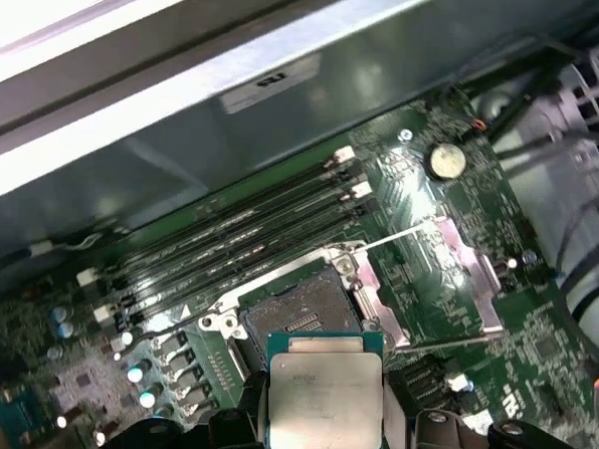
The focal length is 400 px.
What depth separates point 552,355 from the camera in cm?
22.9

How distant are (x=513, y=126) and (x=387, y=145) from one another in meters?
0.089

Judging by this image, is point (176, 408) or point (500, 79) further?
point (500, 79)

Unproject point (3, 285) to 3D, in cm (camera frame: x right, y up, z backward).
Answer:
(-14.6, -3.0, -19.5)

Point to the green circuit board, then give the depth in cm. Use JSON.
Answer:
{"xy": [454, 325], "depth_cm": 22.7}

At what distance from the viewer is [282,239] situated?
0.223m

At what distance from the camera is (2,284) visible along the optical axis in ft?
0.634

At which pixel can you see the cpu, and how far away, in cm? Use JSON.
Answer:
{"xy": [324, 399], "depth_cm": 14.9}

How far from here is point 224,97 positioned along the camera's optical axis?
109 mm

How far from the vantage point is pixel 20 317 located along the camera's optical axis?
0.218 meters

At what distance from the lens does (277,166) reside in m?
0.224

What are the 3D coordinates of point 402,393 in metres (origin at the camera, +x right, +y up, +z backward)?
(0.033, -0.054, -0.126)

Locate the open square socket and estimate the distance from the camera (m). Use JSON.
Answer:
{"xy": [298, 308], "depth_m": 0.221}

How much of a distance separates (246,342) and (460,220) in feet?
0.461

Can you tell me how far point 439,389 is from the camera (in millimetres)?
217

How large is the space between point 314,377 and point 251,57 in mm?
117

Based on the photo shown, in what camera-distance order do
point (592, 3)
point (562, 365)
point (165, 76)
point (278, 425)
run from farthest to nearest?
1. point (562, 365)
2. point (592, 3)
3. point (278, 425)
4. point (165, 76)

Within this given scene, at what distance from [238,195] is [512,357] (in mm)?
183

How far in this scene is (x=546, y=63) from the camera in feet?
0.789

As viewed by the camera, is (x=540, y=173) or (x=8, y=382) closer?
(x=8, y=382)
